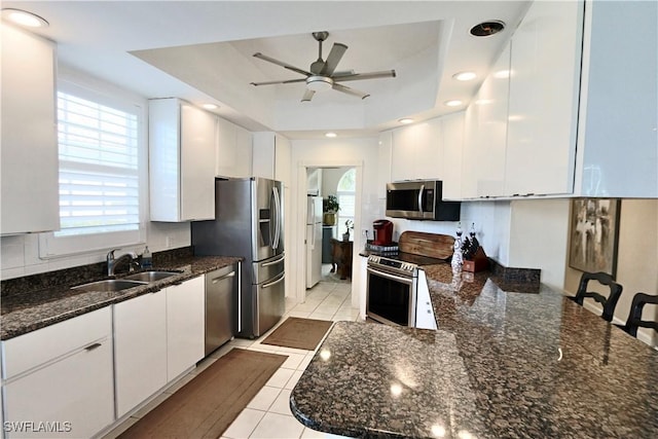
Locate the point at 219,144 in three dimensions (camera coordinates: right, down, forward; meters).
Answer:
(-1.19, -0.82, 3.45)

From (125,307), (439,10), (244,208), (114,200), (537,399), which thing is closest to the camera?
(537,399)

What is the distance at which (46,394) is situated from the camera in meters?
1.57

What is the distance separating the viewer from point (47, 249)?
2.07 meters

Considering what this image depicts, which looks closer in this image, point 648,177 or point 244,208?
point 648,177

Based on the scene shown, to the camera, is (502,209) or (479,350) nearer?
(479,350)

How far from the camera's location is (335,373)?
0.97 m

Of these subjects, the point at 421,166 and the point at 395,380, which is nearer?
the point at 395,380

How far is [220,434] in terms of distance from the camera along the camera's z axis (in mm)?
2016

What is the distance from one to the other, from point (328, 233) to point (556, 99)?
248 inches

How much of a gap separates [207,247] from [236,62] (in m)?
1.93

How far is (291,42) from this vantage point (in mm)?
2711

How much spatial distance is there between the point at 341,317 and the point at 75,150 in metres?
3.23

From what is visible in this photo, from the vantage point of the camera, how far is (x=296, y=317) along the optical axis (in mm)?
4117

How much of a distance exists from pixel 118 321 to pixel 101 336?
12 cm

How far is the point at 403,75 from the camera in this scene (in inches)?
128

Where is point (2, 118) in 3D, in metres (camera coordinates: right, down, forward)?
(-1.63, -0.50, 1.58)

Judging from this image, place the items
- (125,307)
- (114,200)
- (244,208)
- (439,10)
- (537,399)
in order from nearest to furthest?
1. (537,399)
2. (439,10)
3. (125,307)
4. (114,200)
5. (244,208)

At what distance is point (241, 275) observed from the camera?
3379 mm

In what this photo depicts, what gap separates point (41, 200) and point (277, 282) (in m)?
2.38

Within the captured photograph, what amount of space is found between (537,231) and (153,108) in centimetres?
335

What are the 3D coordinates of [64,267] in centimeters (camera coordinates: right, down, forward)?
(-183, 33, 219)

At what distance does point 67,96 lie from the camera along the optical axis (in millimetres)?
2172
